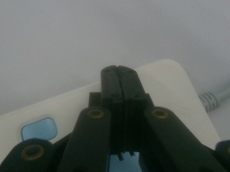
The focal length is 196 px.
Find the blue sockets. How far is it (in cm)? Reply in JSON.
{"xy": [39, 127], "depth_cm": 10.4}
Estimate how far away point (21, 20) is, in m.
0.155
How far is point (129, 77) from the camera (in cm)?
9.2
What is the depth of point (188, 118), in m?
0.112
